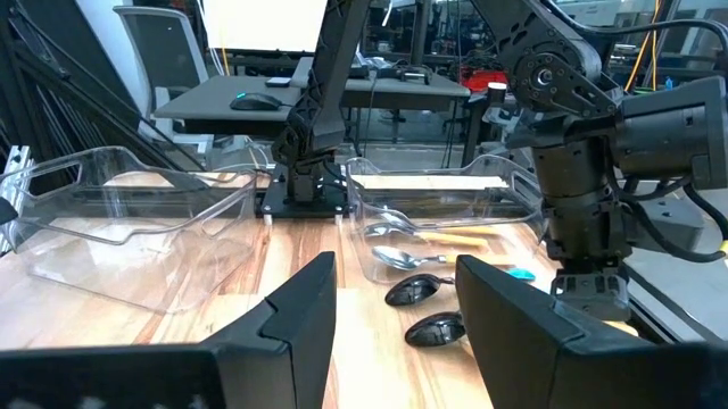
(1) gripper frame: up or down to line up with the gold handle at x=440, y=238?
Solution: It's down in the gripper's frame.
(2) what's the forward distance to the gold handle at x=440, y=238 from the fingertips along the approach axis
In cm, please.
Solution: 37.5 centimetres along the approach axis.
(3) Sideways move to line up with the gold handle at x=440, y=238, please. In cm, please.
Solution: 8.7 centimetres right or so.
